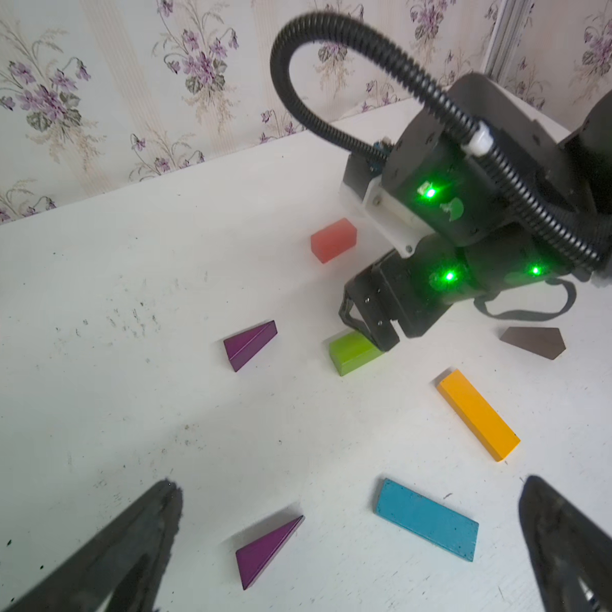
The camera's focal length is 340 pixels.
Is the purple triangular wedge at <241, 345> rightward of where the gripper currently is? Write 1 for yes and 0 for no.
0
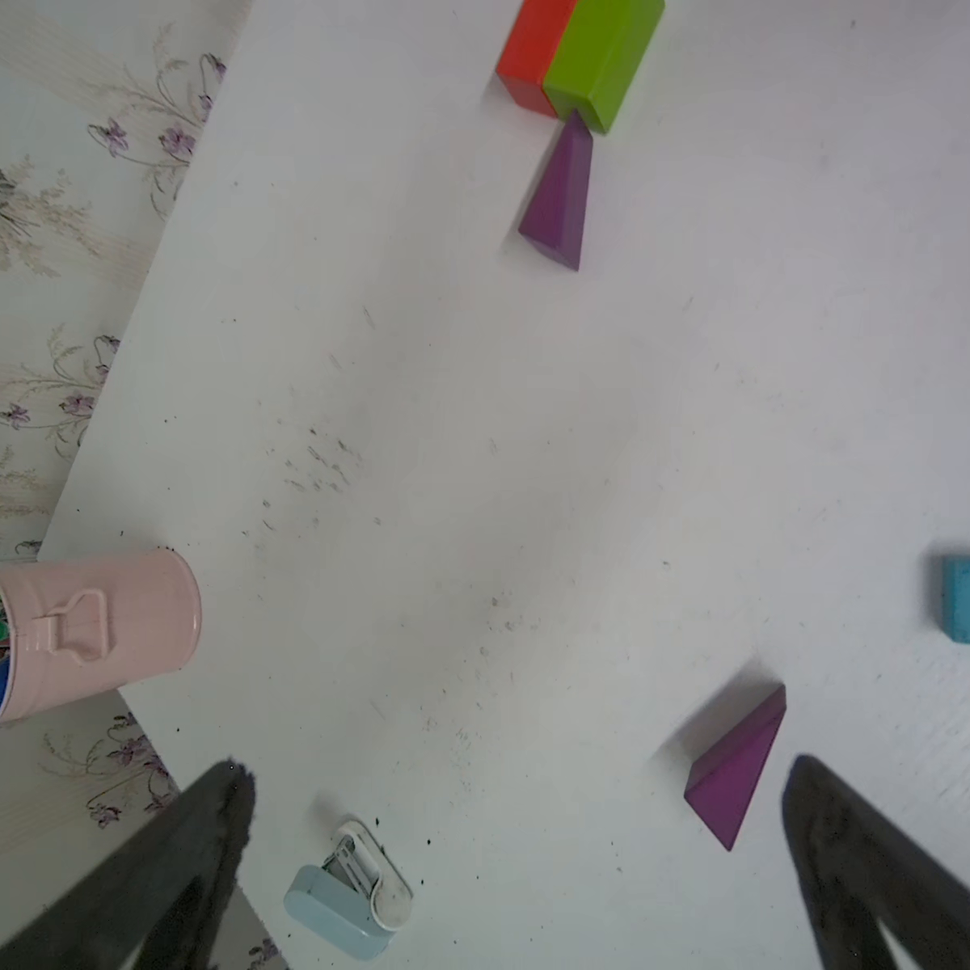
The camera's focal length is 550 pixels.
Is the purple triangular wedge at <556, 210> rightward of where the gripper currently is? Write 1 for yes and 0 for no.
1
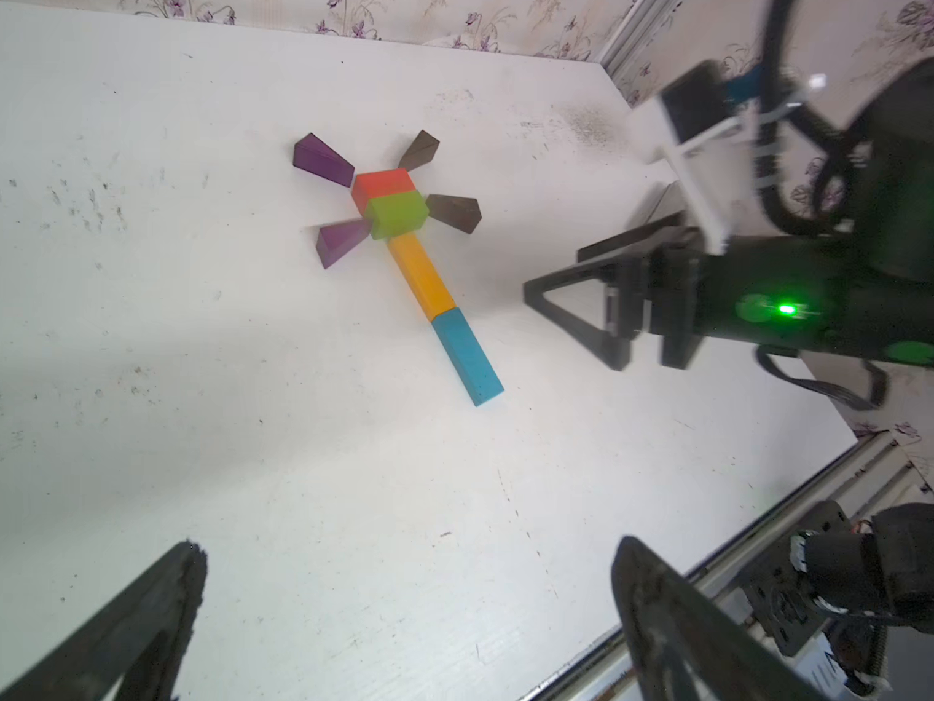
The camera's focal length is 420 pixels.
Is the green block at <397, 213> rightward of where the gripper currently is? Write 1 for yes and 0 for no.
0
